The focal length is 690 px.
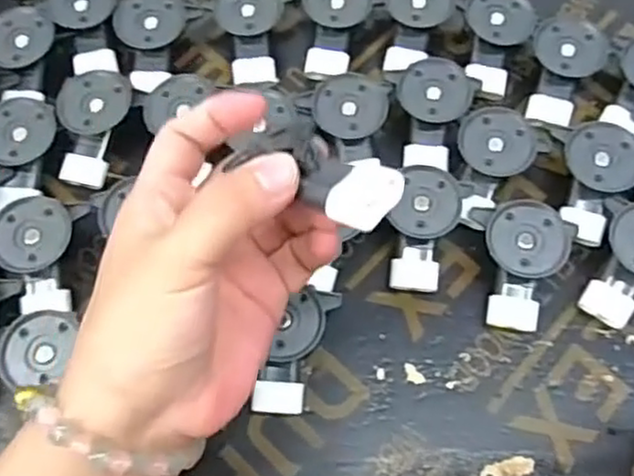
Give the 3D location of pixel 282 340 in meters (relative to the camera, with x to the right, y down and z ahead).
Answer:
(-0.018, 0.052, 0.349)

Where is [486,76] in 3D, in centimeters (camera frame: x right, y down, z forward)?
(10.5, -10.0, 42.8)

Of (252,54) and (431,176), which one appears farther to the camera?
(252,54)

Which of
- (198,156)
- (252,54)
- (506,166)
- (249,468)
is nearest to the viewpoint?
(198,156)

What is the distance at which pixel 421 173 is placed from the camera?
0.384 metres

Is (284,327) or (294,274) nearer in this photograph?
(294,274)

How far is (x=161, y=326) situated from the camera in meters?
0.234

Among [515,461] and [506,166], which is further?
[506,166]

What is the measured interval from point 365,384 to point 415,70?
18.6 cm

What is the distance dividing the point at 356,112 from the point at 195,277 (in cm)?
20.0

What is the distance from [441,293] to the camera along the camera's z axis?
0.386 m

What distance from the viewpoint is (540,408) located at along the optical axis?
1.183 feet

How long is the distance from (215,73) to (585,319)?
10.58 inches

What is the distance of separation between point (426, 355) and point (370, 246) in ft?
0.228

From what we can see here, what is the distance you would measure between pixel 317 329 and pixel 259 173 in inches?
5.18

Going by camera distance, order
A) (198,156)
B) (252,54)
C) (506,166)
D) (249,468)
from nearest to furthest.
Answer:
(198,156)
(249,468)
(506,166)
(252,54)

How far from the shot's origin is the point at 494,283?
1.249 feet

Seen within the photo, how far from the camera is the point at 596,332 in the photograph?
379mm

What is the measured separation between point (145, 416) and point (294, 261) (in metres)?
0.091

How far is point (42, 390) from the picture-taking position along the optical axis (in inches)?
9.92

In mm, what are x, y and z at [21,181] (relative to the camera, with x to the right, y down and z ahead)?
(-172, -33, 398)

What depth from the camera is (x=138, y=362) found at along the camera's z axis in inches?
9.23

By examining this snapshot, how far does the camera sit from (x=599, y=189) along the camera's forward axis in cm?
38.6
